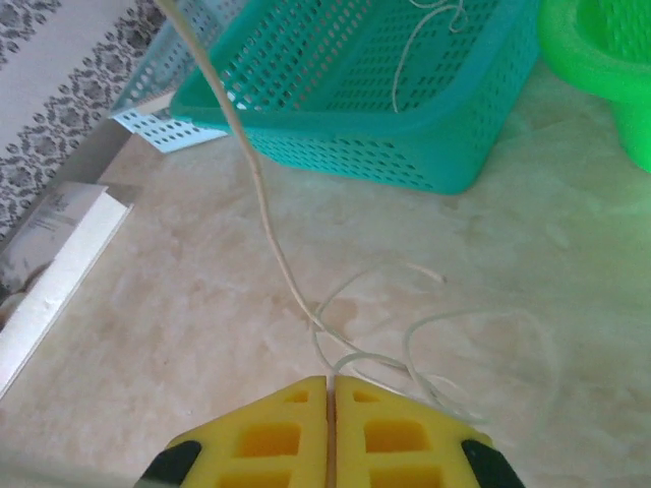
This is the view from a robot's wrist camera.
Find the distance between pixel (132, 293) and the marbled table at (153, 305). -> Straight line: 4.4cm.
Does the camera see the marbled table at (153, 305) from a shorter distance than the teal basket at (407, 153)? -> no
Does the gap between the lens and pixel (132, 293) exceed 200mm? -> yes
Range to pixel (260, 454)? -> Looks like 7.1cm.
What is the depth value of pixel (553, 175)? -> The depth is 24.1cm.
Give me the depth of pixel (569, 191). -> Depth: 23.1cm.
